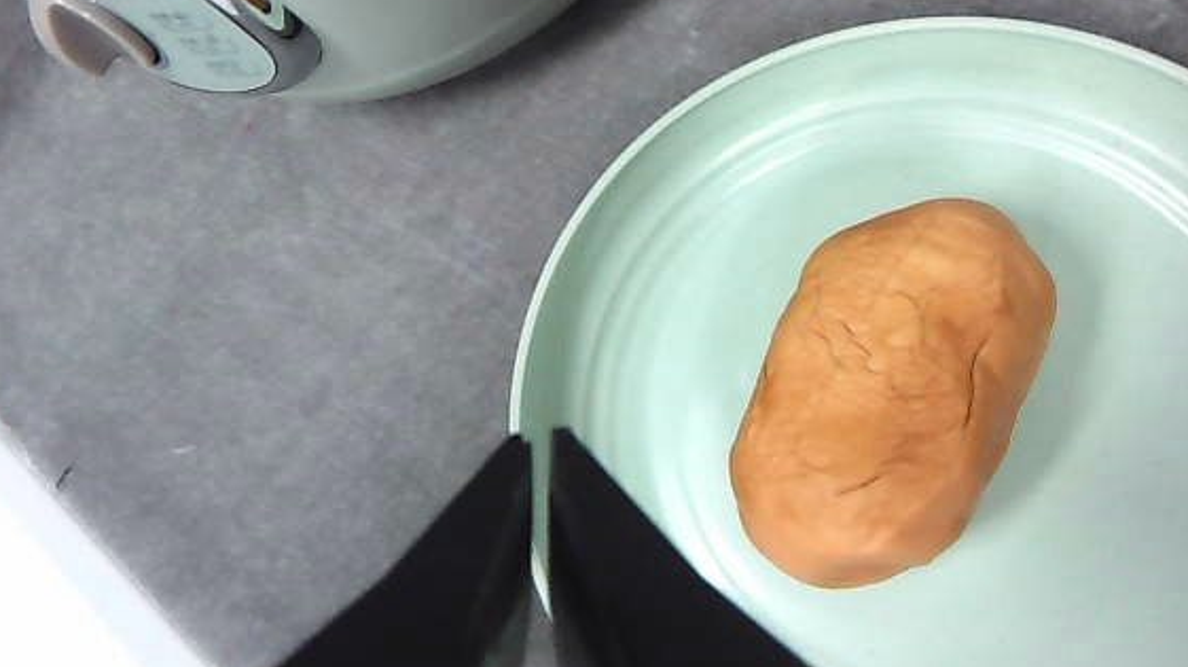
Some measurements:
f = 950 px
### Before I go further, how long is the potato (cm)?
8.8 centimeters

